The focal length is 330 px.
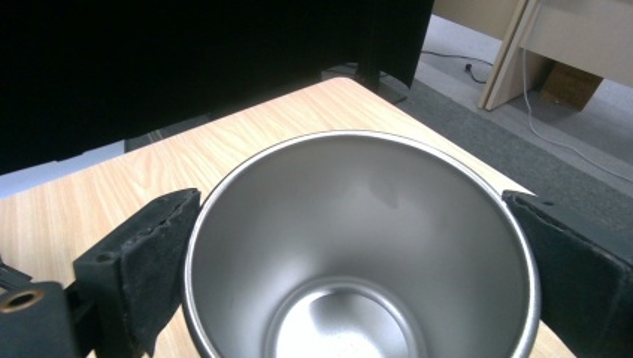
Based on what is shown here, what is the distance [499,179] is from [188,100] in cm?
79.4

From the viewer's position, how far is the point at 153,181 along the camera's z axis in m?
0.392

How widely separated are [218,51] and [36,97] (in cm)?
41.9

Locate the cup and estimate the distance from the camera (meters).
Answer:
[359, 246], 0.108 meters

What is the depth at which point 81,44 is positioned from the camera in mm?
674

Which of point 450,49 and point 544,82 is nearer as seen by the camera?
point 544,82

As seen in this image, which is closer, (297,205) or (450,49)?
(297,205)

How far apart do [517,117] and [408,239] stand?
5.842ft

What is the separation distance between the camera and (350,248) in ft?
0.358

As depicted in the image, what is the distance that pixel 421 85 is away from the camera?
1.789m

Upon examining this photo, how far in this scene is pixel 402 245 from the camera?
10.0cm

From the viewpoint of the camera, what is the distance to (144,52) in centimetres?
75.7

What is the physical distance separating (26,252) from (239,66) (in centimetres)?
74.0

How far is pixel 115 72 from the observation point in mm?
743

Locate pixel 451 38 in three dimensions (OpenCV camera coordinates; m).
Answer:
(0.936, -0.973, 2.228)

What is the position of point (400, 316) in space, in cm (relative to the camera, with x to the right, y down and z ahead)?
(2.7, 4.3, 10.1)

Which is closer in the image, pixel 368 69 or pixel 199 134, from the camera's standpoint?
pixel 199 134

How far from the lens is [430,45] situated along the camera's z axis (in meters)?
2.157
